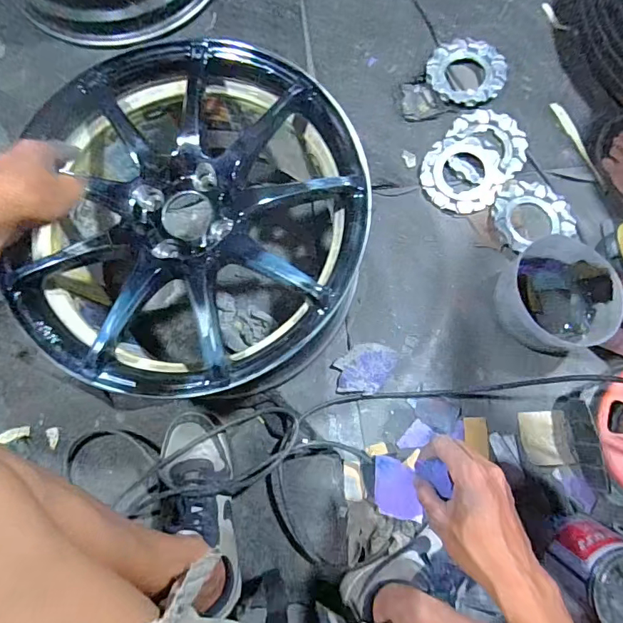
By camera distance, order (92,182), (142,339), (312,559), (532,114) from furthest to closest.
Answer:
(532,114) > (142,339) > (312,559) > (92,182)

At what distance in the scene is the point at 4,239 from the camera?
32.1 centimetres

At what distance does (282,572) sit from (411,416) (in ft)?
0.937

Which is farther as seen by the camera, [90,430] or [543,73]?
[543,73]

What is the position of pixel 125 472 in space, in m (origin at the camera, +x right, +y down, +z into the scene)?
(-0.272, 0.236, 0.650)

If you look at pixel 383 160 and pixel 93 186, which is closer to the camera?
pixel 93 186

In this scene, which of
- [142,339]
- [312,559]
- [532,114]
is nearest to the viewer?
[312,559]

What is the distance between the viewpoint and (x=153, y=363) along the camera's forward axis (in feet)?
1.680

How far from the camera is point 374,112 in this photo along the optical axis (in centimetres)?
77.2

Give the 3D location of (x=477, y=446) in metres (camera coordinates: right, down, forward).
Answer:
(0.247, 0.201, 0.659)

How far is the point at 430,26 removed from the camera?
0.787m

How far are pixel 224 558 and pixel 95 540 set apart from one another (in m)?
0.210

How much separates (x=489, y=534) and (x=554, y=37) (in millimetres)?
834

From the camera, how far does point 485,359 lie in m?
0.689

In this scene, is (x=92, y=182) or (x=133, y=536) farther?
(x=92, y=182)

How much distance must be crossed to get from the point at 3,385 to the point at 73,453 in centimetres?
15.8

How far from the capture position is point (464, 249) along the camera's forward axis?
720 mm

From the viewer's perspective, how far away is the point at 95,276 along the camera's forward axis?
66.5 cm

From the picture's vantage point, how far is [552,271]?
0.666 metres

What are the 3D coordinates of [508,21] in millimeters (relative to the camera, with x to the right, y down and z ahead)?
(352, -518, 792)

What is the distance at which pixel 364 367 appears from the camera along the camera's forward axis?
0.681 metres

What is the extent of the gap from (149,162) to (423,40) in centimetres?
55.7

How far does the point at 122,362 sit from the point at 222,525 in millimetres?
249
